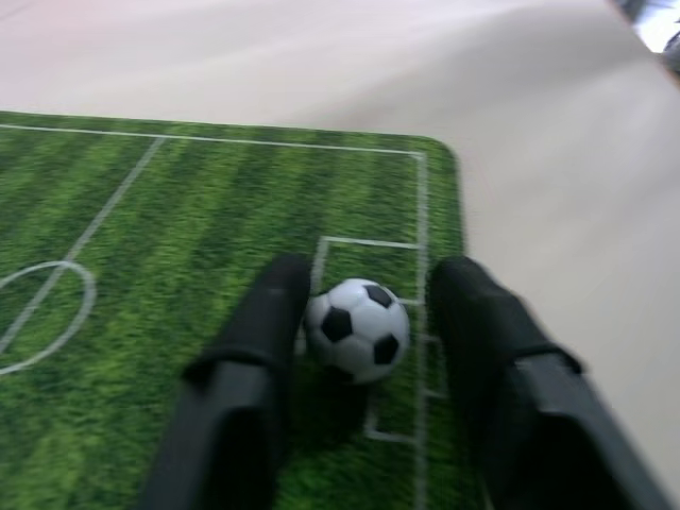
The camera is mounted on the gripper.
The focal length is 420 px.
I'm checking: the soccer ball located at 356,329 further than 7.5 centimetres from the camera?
yep
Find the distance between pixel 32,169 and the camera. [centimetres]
17.8 centimetres
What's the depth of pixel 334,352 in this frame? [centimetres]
10.1 centimetres
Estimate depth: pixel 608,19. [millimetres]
261 millimetres
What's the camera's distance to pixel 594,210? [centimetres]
14.4 centimetres
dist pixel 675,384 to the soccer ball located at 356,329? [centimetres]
7.9 centimetres
